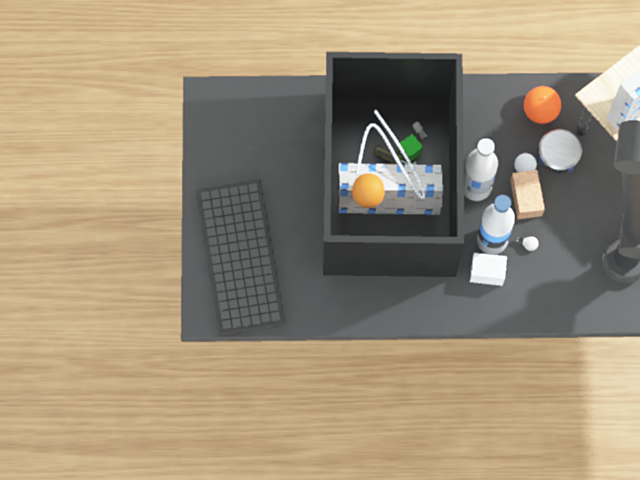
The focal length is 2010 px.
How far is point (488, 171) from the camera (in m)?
3.833
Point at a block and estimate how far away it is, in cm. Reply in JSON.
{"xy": [488, 269], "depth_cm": 388.3}
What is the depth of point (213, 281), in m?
3.910
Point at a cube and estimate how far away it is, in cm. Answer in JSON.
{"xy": [411, 147], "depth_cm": 397.0}
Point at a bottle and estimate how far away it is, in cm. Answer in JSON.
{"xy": [496, 226], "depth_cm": 379.6}
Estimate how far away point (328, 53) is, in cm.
383.2
